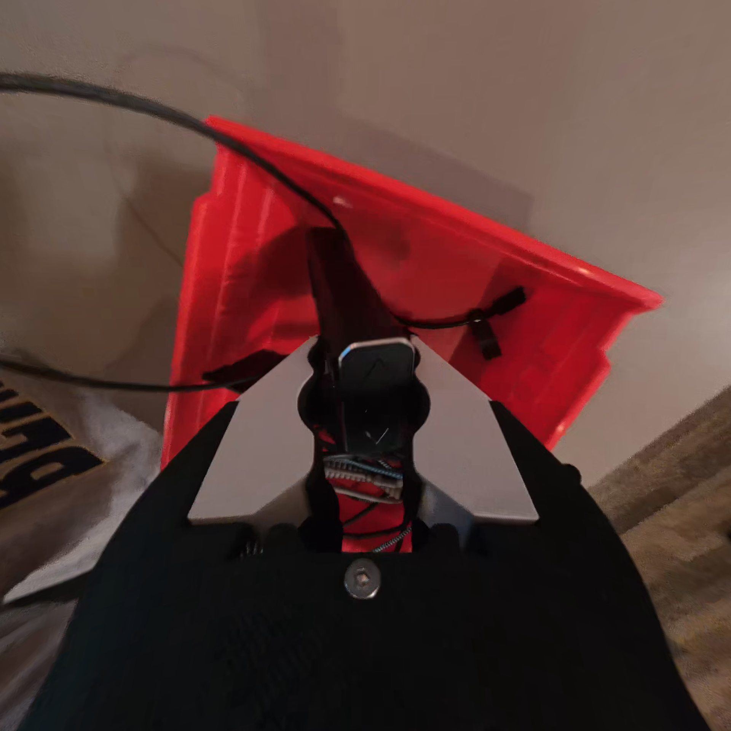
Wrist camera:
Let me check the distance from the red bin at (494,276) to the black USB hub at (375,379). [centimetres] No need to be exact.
18
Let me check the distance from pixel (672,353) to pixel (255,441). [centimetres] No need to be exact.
30
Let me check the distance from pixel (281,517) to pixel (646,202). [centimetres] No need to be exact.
28
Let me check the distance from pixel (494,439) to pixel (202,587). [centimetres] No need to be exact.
7
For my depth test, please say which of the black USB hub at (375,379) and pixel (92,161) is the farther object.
pixel (92,161)
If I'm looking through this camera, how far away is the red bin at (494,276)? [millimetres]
229
